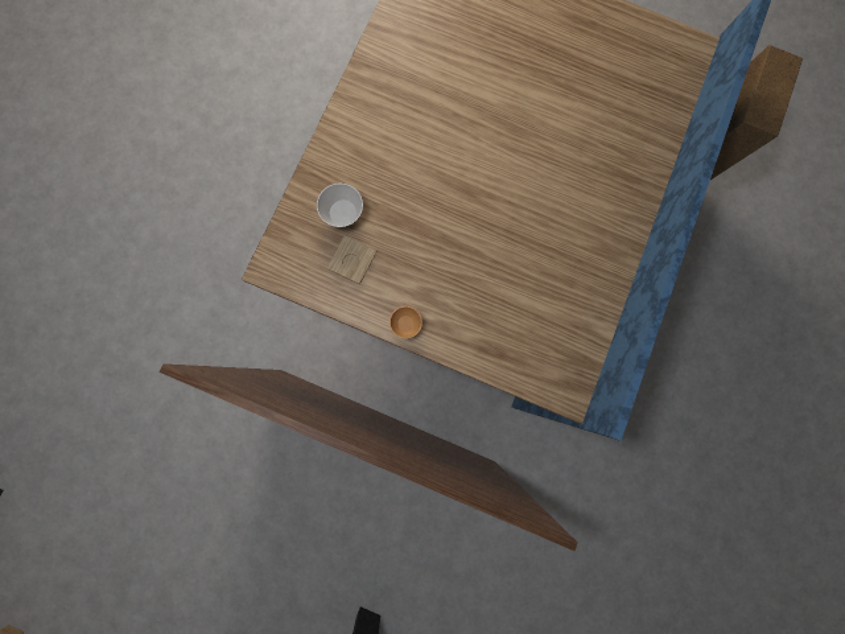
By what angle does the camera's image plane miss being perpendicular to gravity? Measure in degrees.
8
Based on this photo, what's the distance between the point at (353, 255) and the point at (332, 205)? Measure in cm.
14.7
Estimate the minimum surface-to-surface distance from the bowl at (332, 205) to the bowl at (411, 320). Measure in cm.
24.1
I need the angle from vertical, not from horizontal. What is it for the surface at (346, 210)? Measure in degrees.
89
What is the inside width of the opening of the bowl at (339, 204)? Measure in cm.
11.1
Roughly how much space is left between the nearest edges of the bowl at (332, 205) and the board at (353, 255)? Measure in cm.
2.2
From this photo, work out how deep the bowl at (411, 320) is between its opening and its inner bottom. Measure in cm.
3.2
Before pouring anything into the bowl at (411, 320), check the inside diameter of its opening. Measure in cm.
7.6
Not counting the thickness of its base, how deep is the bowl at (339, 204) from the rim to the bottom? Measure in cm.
5.3
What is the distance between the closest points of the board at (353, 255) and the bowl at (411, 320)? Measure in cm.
11.9
